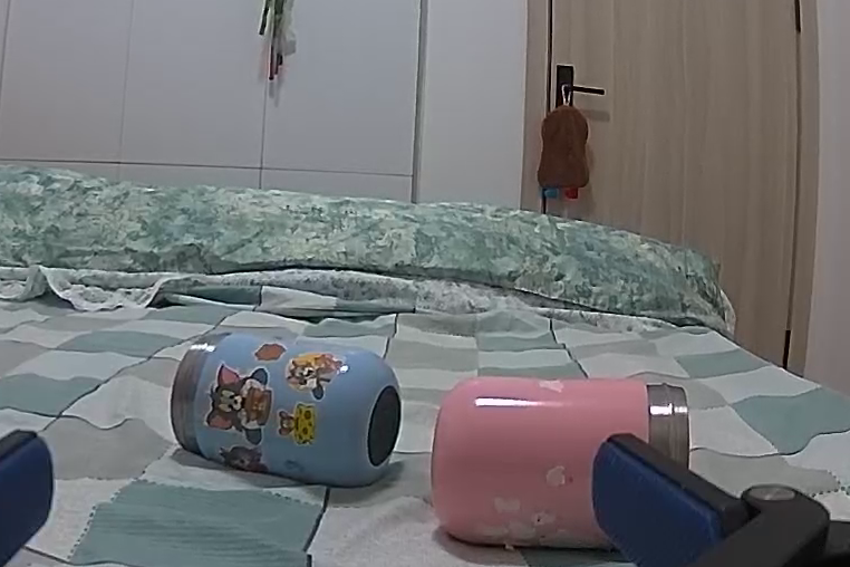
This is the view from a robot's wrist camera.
- Sweeping your eyes across the image from left to right, which do you reach first, the pink cup @ column 552, row 476 or the blue cartoon cup @ column 287, row 409?
= the blue cartoon cup
- Sweeping the pink cup @ column 552, row 476 farther from the blue cartoon cup @ column 287, row 409: fingers go on which side of the pink cup @ column 552, row 476, left or right, in the camera view?
= left
